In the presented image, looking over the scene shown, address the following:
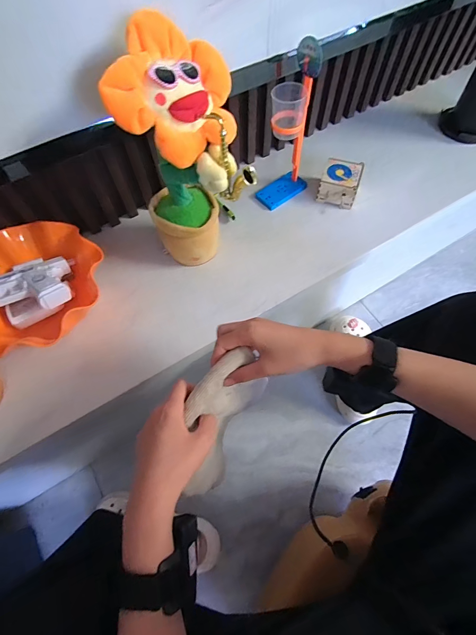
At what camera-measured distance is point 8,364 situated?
1.600 feet

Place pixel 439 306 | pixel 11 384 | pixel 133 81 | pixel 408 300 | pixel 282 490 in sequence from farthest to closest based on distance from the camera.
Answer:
pixel 408 300 > pixel 282 490 > pixel 11 384 > pixel 439 306 > pixel 133 81

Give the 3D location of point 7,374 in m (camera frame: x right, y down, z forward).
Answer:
(-0.356, 0.088, 0.487)

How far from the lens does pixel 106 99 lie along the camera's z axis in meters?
0.311

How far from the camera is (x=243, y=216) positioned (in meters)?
0.619

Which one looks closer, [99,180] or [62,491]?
[99,180]

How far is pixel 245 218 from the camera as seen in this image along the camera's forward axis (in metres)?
0.618

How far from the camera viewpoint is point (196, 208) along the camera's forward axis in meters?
0.490

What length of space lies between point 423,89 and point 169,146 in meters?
0.803

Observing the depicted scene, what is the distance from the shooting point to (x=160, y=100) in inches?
12.83

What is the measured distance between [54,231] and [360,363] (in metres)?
0.510

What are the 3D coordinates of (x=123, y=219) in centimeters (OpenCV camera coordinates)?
(-23.2, -19.9, 63.9)

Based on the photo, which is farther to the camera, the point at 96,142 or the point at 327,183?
the point at 327,183

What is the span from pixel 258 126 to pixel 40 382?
617 mm

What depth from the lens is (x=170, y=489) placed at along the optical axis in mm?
273

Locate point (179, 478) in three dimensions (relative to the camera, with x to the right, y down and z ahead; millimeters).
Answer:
(-52, 143, 279)

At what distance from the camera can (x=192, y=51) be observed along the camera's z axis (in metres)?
0.354

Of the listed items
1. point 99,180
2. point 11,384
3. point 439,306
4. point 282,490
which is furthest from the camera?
point 282,490

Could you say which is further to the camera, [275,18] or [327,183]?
[327,183]

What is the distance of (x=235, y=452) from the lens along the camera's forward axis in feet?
2.422

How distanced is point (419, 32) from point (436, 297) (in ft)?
2.049

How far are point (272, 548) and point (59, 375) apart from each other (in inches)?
21.89

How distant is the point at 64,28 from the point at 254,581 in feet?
3.062
